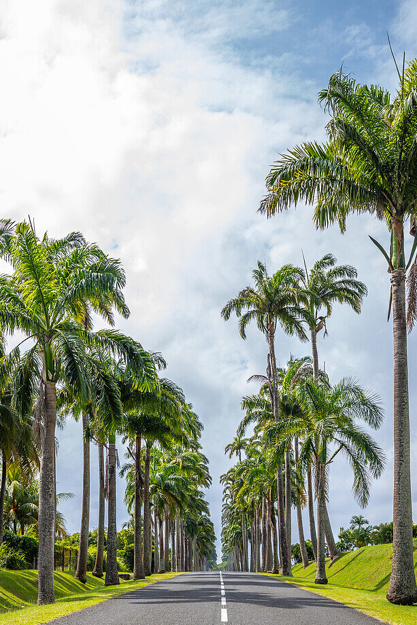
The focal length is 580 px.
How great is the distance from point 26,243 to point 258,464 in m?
38.0

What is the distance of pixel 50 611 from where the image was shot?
12872mm

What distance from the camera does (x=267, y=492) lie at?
4873cm

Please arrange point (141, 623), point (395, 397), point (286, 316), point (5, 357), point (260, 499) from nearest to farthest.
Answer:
point (141, 623)
point (395, 397)
point (5, 357)
point (286, 316)
point (260, 499)

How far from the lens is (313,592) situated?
60.9 ft

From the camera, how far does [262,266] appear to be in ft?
121

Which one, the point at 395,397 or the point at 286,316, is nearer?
the point at 395,397

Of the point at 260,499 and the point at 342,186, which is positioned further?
the point at 260,499

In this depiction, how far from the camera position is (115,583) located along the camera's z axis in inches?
1014

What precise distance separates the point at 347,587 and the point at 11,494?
2690 centimetres

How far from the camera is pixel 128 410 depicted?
29.7 metres

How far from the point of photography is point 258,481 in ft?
166

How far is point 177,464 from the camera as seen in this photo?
49.4 metres

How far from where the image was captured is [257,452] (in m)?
56.2

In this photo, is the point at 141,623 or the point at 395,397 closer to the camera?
the point at 141,623

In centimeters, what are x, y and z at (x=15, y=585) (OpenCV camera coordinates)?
(-777, 1103, 2301)

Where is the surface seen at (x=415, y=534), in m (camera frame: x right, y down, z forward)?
(12.58, 13.51, 34.56)

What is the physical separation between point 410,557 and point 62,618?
8849mm

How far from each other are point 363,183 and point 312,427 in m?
14.0

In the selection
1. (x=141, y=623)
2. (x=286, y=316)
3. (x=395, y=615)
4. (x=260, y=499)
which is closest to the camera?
(x=141, y=623)

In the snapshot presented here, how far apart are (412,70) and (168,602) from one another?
15.6 meters

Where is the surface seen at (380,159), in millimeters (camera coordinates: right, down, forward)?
(4818, -4285, 16376)

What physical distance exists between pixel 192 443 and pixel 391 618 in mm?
51945
